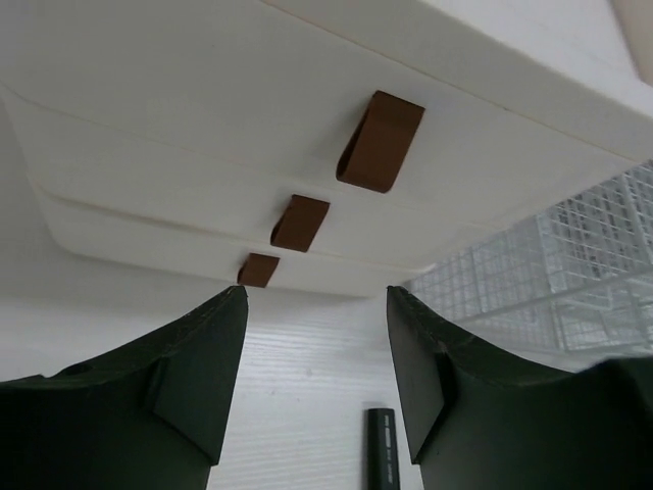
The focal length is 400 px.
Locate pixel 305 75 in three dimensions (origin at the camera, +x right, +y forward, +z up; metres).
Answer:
(-0.008, 0.126, 0.056)

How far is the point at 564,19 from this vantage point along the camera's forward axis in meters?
0.162

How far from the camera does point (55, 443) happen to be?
0.170ft

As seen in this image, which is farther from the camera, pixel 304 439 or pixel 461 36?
pixel 304 439

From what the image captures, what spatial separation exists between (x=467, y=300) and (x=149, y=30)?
38.2 centimetres

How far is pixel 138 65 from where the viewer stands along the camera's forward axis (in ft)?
0.406

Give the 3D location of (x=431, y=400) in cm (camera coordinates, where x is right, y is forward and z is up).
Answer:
(2.1, 8.3, -3.1)

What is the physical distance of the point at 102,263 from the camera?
0.277 metres

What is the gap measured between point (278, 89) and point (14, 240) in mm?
233

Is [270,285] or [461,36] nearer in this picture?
[461,36]

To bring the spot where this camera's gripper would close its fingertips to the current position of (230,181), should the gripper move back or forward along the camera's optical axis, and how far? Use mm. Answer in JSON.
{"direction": "forward", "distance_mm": 33}

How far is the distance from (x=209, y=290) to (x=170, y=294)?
28 millimetres

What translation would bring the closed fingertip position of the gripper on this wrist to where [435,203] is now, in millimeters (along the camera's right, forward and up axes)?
(60, 54, 40)

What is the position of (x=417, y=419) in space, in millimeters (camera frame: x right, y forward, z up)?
(22, 97, -41)

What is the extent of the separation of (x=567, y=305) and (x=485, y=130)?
420mm

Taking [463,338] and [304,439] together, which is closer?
[463,338]

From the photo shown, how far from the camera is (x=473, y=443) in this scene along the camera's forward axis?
6.2 cm

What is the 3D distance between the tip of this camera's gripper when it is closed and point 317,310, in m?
0.193

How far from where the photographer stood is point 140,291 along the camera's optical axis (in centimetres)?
28.3

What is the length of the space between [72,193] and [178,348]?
151 millimetres

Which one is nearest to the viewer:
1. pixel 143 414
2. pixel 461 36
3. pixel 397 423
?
pixel 143 414

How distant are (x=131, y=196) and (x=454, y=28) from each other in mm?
163

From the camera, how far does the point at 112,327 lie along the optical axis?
267 millimetres

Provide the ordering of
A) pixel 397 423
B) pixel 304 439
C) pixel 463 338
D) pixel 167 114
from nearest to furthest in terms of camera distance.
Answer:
pixel 463 338, pixel 167 114, pixel 304 439, pixel 397 423

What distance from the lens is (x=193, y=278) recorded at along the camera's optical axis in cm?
30.3

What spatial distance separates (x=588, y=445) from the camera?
38 millimetres

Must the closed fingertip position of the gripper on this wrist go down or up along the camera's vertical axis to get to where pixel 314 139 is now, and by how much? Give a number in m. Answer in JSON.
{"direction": "up", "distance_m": 0.060}
